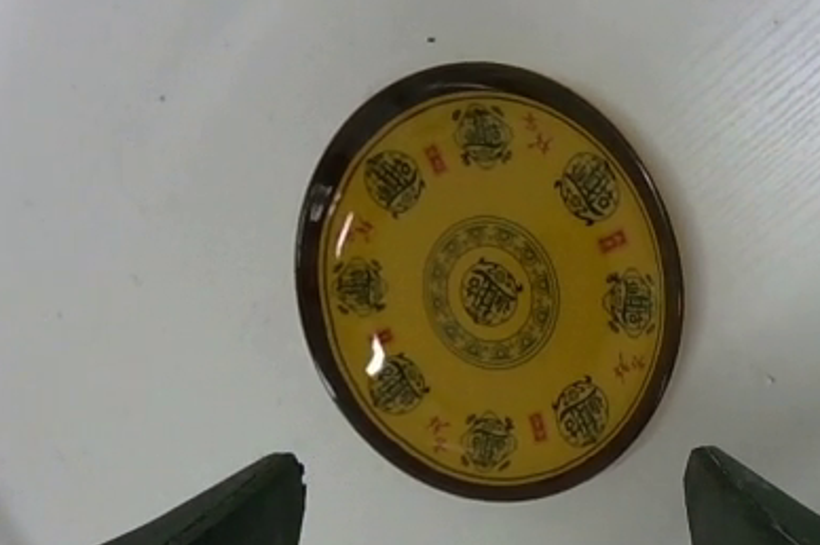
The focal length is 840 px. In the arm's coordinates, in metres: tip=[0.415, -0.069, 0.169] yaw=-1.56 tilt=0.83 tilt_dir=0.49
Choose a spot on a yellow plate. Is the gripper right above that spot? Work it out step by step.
Yellow plate: at (491, 269)
Where the gripper would land: (701, 355)
Error right in the picture ≈ -0.074 m
Error up in the picture ≈ 0.027 m
Picture right, in the arm's axes = (cos(yaw), sin(yaw)) = (cos(-1.56), sin(-1.56)) = (0.011, -1.000)
Picture up, in the arm's axes = (-sin(yaw), cos(yaw)) = (1.000, 0.011)
Move = error right × picture right + error up × picture up = -0.074 × (0.011, -1.000) + 0.027 × (1.000, 0.011) = (0.026, 0.074) m
New position = tip + move = (0.415, -0.069) + (0.026, 0.074) = (0.441, 0.005) m
Distance to move = √(0.026² + 0.074²) = 0.078 m
Lined up (within 0.02 m)? 0.078 ≥ 0.02, so no
